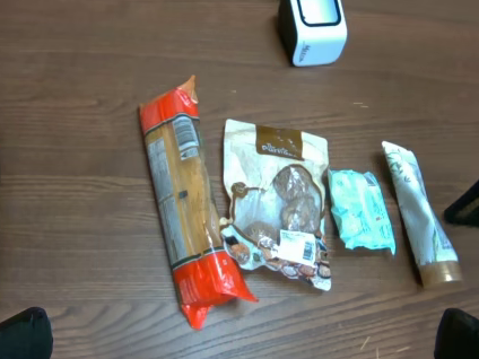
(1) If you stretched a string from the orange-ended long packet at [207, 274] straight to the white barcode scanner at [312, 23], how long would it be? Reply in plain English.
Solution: It comes to 16.4 inches.
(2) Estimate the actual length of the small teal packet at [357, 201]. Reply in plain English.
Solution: My estimate is 4.5 inches.
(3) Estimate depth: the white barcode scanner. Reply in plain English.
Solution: Estimated at 22.1 inches.
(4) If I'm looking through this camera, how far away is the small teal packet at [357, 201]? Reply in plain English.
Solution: It's roughly 19.4 inches from the lens.
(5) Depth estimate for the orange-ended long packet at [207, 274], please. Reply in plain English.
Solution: Maybe 15.3 inches.
